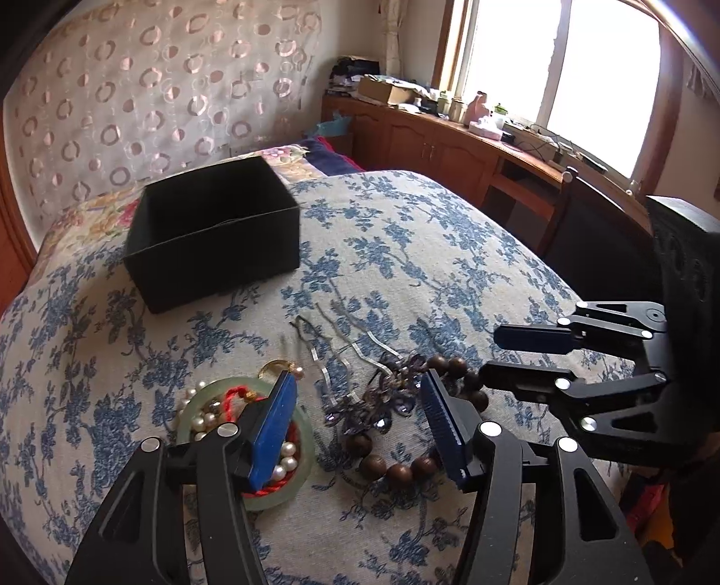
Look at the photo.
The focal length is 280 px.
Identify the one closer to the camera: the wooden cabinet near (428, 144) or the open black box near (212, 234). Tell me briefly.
It's the open black box.
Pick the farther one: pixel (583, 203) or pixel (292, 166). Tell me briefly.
Pixel (292, 166) is deeper.
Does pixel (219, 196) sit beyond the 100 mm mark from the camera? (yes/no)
yes
